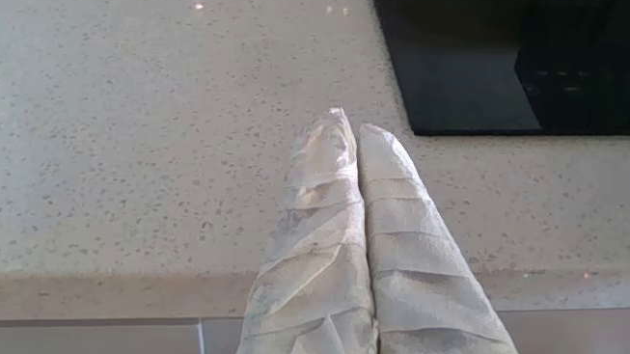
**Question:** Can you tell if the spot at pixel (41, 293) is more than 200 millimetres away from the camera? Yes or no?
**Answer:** Yes.

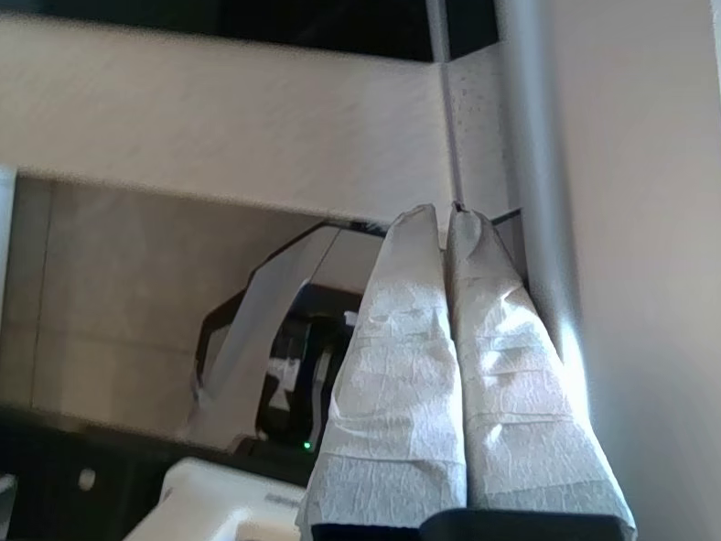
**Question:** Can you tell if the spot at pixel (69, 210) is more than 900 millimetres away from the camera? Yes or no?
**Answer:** Yes.

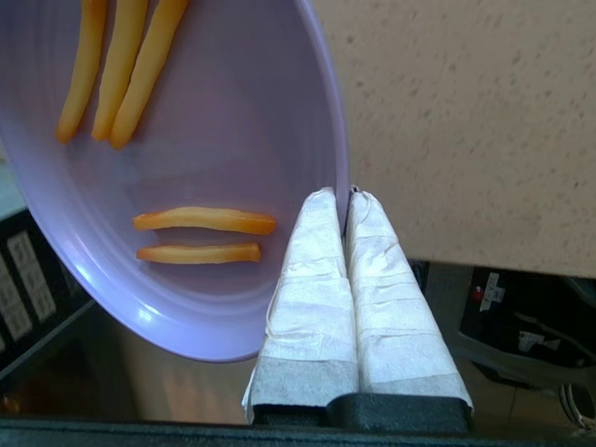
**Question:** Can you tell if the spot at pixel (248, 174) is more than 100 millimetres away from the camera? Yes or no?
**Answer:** Yes.

